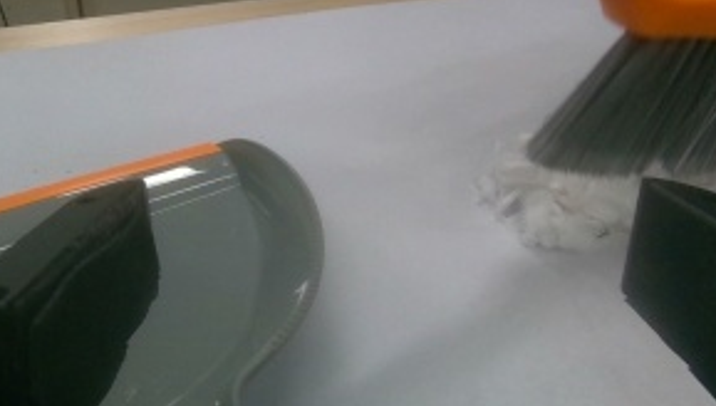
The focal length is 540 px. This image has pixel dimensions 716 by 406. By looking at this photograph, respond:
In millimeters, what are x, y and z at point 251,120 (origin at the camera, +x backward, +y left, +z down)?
(-303, 61, -47)

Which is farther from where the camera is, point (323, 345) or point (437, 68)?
point (437, 68)

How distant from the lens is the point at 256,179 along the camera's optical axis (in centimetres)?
24.0

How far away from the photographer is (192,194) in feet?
0.80

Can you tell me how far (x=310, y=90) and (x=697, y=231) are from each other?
11.41 inches

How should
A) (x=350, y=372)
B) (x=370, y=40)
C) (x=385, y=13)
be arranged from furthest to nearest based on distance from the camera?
1. (x=385, y=13)
2. (x=370, y=40)
3. (x=350, y=372)

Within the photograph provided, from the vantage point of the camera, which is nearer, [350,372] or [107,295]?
[107,295]

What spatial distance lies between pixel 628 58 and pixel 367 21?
293 mm

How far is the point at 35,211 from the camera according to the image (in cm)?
21.8

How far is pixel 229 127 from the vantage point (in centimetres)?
29.2

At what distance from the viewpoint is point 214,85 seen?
331 millimetres

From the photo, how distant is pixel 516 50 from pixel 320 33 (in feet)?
0.54

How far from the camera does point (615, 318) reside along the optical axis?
22.1 centimetres

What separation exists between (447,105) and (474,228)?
0.12 meters

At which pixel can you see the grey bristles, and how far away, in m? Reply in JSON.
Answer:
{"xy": [667, 112], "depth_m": 0.216}

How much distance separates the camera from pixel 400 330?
7.94 inches

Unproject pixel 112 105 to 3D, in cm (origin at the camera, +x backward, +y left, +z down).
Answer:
(-29.6, 13.9, -5.5)

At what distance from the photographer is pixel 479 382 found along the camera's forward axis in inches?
7.44
